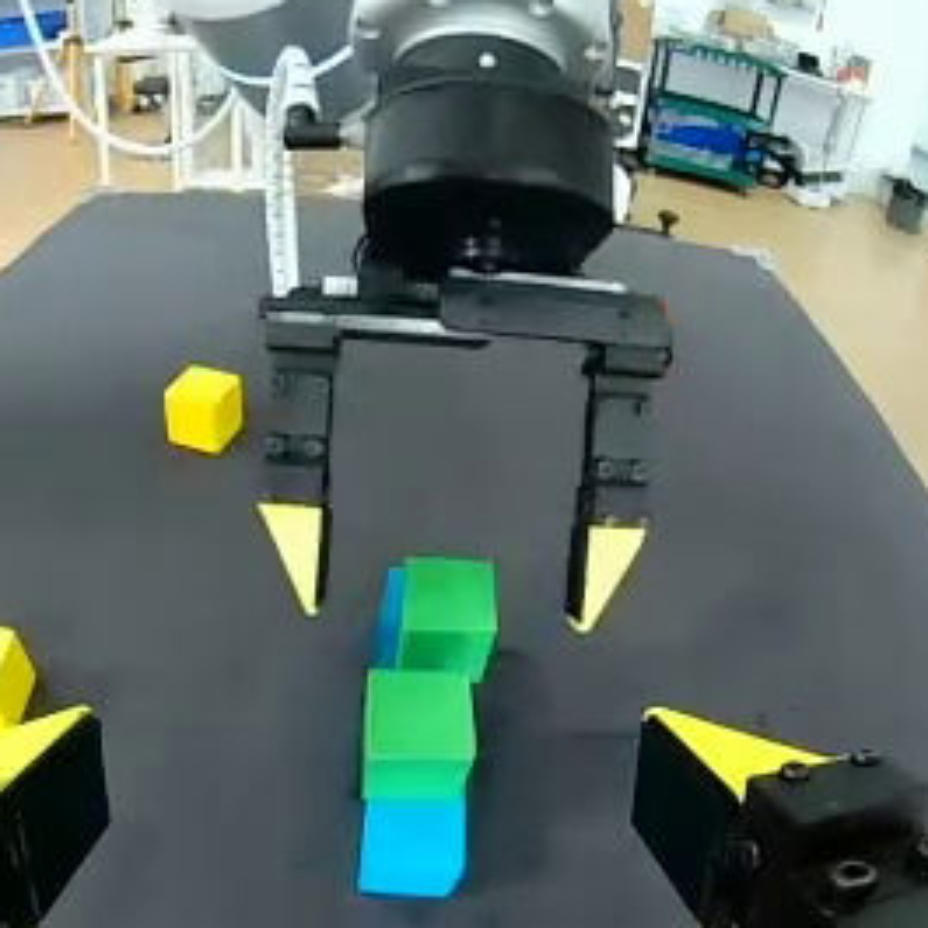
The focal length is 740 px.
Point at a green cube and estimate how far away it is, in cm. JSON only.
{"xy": [418, 747], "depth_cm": 19.1}
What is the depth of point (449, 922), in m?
0.201
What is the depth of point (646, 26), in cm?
316.0
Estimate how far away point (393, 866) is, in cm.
19.6
